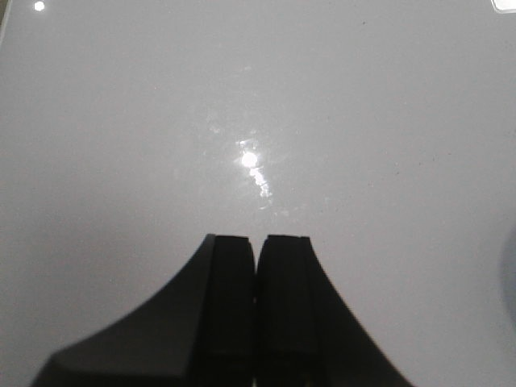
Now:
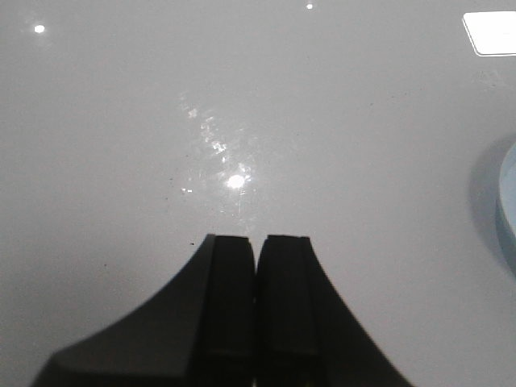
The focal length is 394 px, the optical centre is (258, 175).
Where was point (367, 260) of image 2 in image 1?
[399, 360]
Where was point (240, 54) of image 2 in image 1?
[256, 116]
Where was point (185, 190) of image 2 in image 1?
hidden
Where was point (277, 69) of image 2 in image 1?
[296, 134]
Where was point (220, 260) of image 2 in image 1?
on the gripper
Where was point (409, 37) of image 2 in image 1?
[435, 88]
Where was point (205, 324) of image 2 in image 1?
on the gripper
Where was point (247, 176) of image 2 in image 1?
hidden
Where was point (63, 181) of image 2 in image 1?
[88, 276]
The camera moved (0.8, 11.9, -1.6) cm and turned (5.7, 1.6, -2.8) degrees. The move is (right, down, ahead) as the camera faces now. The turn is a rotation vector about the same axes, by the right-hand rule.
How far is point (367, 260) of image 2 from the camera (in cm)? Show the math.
Match in image 1: (399, 360)
Lens distortion: small
Without the rotation = (399, 360) rotated by (-5.7, -1.6, 2.8) degrees = (383, 415)
Parallax in y = 415 - 260 = 155 px
Pixels from centre = 415 - 175 = 240 px
Depth = (focal length * move down - pixels from centre * move ahead) / parallax = (394 * 11.9 - 240 * (-1.6)) / 155 = (4688.6 - (-384)) / 155 = 5072.6 / 155 = 32.7 cm
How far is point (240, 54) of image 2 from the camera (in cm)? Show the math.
Match in image 1: (256, 116)
Lens distortion: small
Without the rotation = (256, 116) rotated by (-5.7, -1.6, 2.8) degrees = (247, 155)
Parallax in y = 155 - 54 = 101 px
Pixels from centre = 155 - 175 = -20 px
Depth = (focal length * move down - pixels from centre * move ahead) / parallax = (394 * 11.9 - (-20) * (-1.6)) / 101 = (4688.6 - 32) / 101 = 4656.6 / 101 = 46.1 cm
